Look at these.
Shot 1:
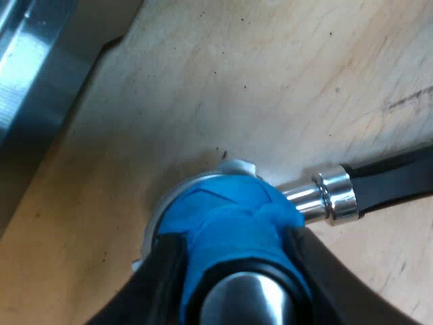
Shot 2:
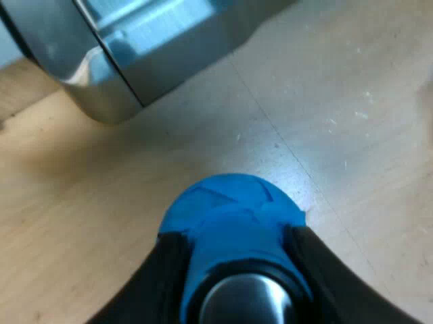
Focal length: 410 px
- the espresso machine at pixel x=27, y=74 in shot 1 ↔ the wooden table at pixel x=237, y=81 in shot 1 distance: 4 in
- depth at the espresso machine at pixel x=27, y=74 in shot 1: 5 in
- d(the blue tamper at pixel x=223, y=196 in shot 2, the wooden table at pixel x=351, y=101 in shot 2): 5 in
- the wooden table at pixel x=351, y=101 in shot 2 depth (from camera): 8 in
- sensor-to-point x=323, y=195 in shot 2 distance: 8 in
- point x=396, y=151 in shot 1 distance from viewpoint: 8 in
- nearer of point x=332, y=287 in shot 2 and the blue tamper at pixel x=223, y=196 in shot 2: point x=332, y=287 in shot 2
